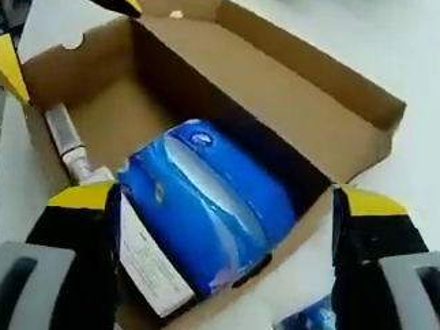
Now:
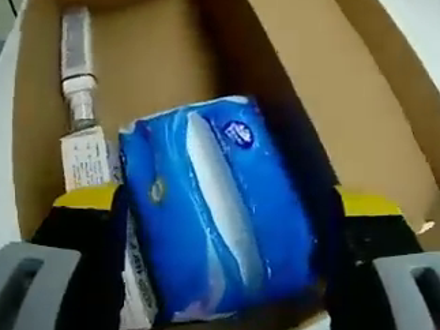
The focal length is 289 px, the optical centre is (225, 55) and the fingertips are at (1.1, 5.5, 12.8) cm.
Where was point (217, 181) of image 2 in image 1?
[198, 171]
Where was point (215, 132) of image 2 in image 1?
[185, 142]
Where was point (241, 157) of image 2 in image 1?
[209, 151]
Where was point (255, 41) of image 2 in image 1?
[194, 84]
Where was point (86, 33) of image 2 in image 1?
[68, 119]
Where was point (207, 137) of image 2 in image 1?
[180, 146]
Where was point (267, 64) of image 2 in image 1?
[208, 95]
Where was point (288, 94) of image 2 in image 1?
[228, 106]
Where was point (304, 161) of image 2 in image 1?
[252, 137]
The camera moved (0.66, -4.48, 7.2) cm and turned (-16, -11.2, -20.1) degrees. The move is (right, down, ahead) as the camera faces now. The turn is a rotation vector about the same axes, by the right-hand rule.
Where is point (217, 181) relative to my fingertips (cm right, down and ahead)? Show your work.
In image 1: (198, 171)
Lens distortion: small
With the camera's turn undone = (198, 171) rotated by (16, 11.2, 20.1) degrees = (232, 80)
Parallax in y = 80 - 181 = -101 px
Pixels from centre = 80 - 55 = 25 px
Depth = (focal length · move down - pixels from centre · move ahead) / parallax = (289 · (-4.48) - 25 · 7.2) / (-101) = (-1294.72 - 180) / (-101) = -1474.72 / (-101) = 14.6 cm
Right of the camera ≈ -0.4 cm
Down from the camera ≈ 6.8 cm
From the fingertips = (right, down, depth) - fingertips = (-0.4, 6.8, 14.6) - (1.1, 5.5, 12.8) = (-1.5, 1.3, 1.8) cm
Would closing now pinch that exact spot? no
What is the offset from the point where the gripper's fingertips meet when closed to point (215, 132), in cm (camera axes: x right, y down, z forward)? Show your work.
In image 1: (185, 142)
Lens distortion: small
With the camera's turn undone = (185, 142) rotated by (16, 11.2, 20.1) degrees = (229, 51)
Parallax in y = 51 - 132 = -81 px
Pixels from centre = 51 - 55 = -4 px
Depth = (focal length · move down - pixels from centre · move ahead) / parallax = (289 · (-4.48) - (-4) · 7.2) / (-81) = (-1294.72 - (-28.8)) / (-81) = -1265.92 / (-81) = 15.6 cm
Right of the camera = (x - centre x) · depth / focal length = (215 - 225) · 15.6 / 289 = -0.5 cm
Down from the camera = (y - centre y) · depth / focal length = (132 - 55) · 15.6 / 289 = 4.2 cm
From the fingertips = (right, down, depth) - fingertips = (-0.5, 4.2, 15.6) - (1.1, 5.5, 12.8) = (-1.6, -1.3, 2.8) cm
Would closing now pinch that exact spot? no
